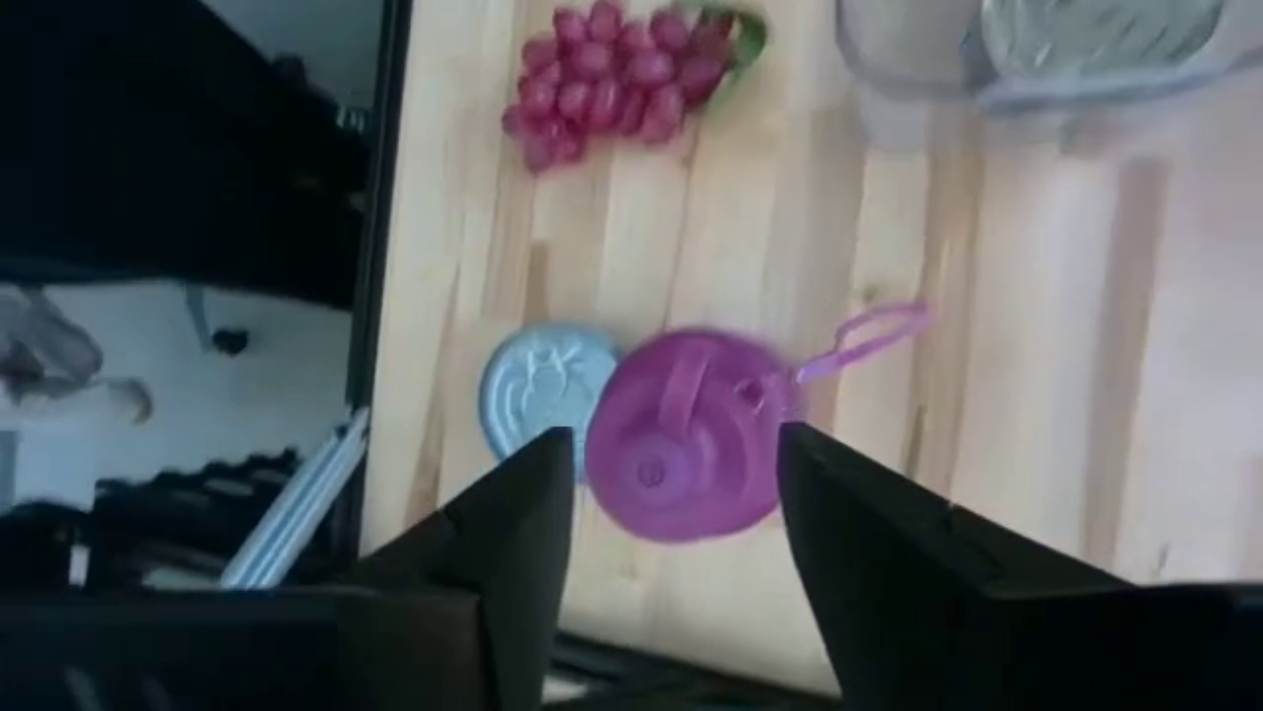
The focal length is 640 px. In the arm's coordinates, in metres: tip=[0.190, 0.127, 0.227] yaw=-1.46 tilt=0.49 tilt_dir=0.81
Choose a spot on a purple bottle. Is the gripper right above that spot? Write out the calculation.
Purple bottle: at (703, 394)
Going straight down, the gripper lands at: (743, 427)
Offset right in the image ~ -0.009 m
Offset up in the image ~ 0.008 m
Image right, in the arm's axes = (cos(yaw), sin(yaw)) = (cos(-1.46), sin(-1.46)) = (0.111, -0.994)
Image up, in the arm's axes = (-sin(yaw), cos(yaw)) = (0.994, 0.111)
Move = offset right * image right + offset up * image up = -0.009 * (0.111, -0.994) + 0.008 * (0.994, 0.111) = (0.007, 0.010) m
New position = tip + move = (0.190, 0.127) + (0.007, 0.010) = (0.197, 0.137) m
Length of the move = sqrt(0.007**2 + 0.010**2) = 0.012 m
Lined up (within 0.02 m)? 0.012 < 0.02, so yes
